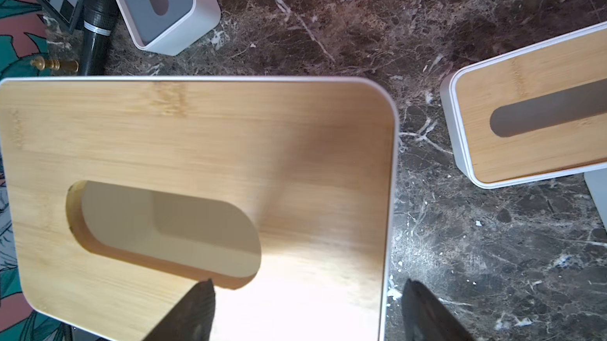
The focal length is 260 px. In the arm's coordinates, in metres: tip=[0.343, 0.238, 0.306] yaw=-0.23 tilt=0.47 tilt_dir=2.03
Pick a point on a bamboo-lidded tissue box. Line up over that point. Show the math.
Bamboo-lidded tissue box: at (175, 182)
Going straight down, the gripper lands at: (312, 284)
Offset right in the image ≈ -0.063 m
Offset up in the image ≈ 0.032 m
Image right, in the arm's axes = (cos(yaw), sin(yaw)) = (cos(-0.23), sin(-0.23)) = (0.974, -0.228)
Image up, in the arm's axes = (-sin(yaw), cos(yaw)) = (0.228, 0.974)
Move = offset right × image right + offset up × image up = -0.063 × (0.974, -0.228) + 0.032 × (0.228, 0.974) = (-0.054, 0.046) m
Target = tip + move = (0.343, 0.238) + (-0.054, 0.046) = (0.289, 0.284) m
Length of the move = √((-0.054)² + 0.046²) = 0.071 m
Lined up before moving (within 0.02 m)? 0.071 ≥ 0.02, so no
